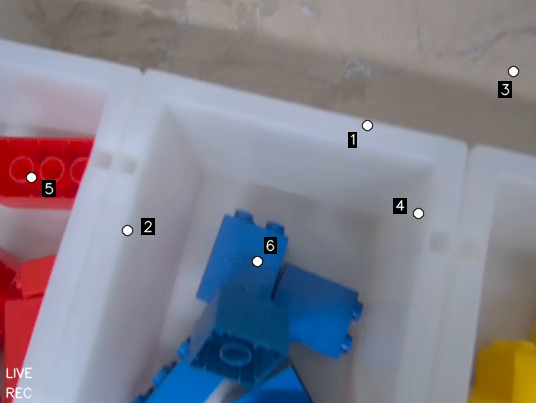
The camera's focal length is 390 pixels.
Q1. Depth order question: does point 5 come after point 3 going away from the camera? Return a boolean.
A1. False

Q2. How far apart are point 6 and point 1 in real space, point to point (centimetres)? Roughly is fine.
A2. Point 1 lies at a distance from point 6 of about 7 cm.

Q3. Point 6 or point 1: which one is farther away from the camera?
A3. Between point 1 and point 6, the one that lies farther from the camera is point 6.

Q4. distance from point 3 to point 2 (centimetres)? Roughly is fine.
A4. The estimated distance from point 2 to point 3 is 23 cm.

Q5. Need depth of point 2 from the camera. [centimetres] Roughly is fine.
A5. The depth of point 2 is 14 cm.

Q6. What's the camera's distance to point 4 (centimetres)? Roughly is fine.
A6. From where the picture was taken, point 4 is about 14 cm away.

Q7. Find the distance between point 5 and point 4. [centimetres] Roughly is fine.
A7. A string stretched from point 5 to point 4 would measure 19 cm.

